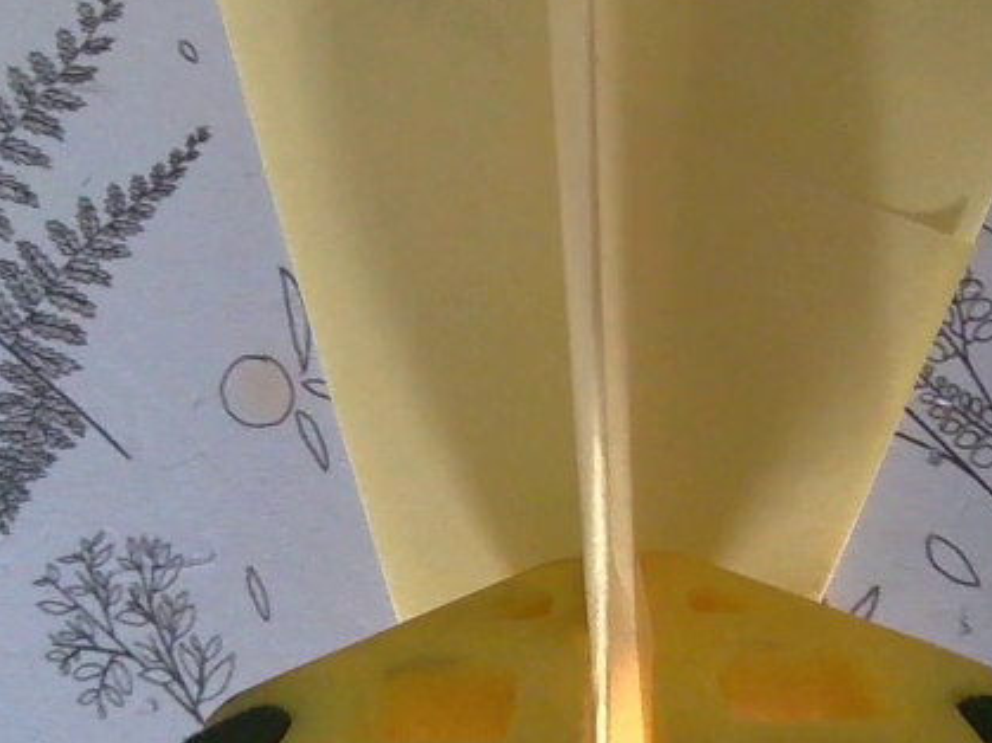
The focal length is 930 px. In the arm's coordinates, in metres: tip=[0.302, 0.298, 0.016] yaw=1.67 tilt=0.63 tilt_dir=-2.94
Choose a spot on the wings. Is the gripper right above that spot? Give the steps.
Wings: at (789, 36)
Where the gripper would land: (621, 597)
Error right in the image: about 0.020 m
Error up in the image: about 0.058 m
Image right, in the arm's axes = (cos(yaw), sin(yaw)) = (cos(1.67), sin(1.67)) = (-0.099, 0.995)
Image up, in the arm's axes = (-sin(yaw), cos(yaw)) = (-0.995, -0.099)
Move = error right * image right + error up * image up = 0.020 * (-0.099, 0.995) + 0.058 * (-0.995, -0.099) = (-0.060, 0.014) m
Goal = tip + move = (0.302, 0.298) + (-0.060, 0.014) = (0.242, 0.312) m
Length of the move = sqrt((-0.060)^2 + 0.014^2) = 0.062 m
Lined up (within 0.02 m)? 0.062 >= 0.02, so no
